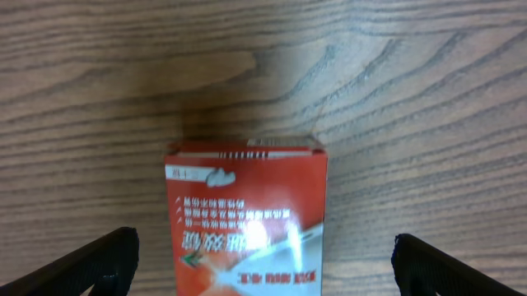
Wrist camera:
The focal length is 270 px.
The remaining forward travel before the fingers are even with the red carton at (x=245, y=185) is 1 in.
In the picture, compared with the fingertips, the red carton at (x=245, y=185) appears higher.
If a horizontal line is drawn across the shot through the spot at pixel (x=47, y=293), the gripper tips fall above it.
